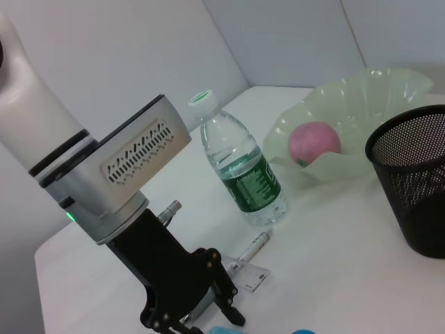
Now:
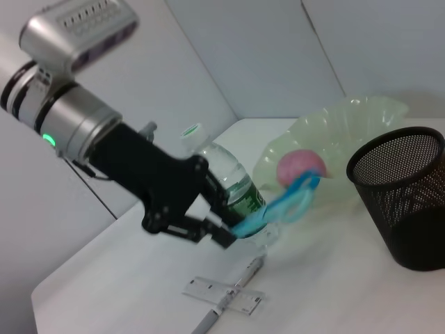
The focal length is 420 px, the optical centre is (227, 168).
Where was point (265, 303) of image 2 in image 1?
[270, 281]
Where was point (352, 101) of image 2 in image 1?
[372, 72]
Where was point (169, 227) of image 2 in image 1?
moved
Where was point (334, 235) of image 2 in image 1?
[344, 214]
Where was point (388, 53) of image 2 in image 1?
[416, 22]
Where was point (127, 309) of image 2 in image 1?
[130, 276]
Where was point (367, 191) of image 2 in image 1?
[386, 172]
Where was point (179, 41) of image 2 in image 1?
[192, 0]
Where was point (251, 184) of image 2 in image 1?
[261, 157]
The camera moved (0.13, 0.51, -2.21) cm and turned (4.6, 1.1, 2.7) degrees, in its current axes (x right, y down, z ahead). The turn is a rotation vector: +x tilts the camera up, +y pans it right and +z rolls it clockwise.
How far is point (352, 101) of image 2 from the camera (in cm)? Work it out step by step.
Match in image 1: (372, 72)
Lens distortion: small
Corrected for the turn = (372, 72) rotated by (-4.6, -1.1, -2.7) degrees = (357, 101)
Disparity in x = 357 - 352 = 5 px, too small to triangulate
Estimated depth ≈ 63.5 cm
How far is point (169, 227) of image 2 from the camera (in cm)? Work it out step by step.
Match in image 1: it moved, so can't triangulate
Estimated depth ≈ 39.2 cm
